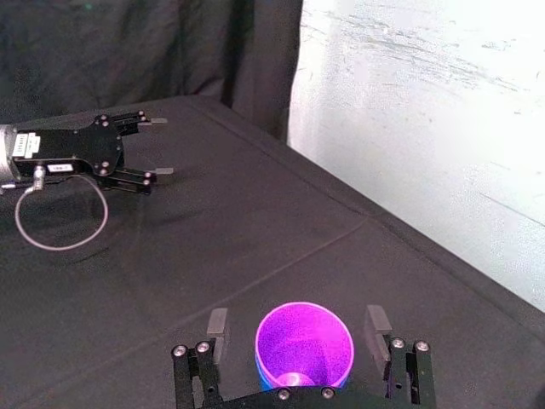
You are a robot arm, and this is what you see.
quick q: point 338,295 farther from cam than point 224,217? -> No.
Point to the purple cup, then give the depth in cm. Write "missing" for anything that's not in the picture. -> 305,343, 27.1 cm
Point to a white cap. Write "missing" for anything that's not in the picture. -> missing
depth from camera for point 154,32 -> 68.6 cm.
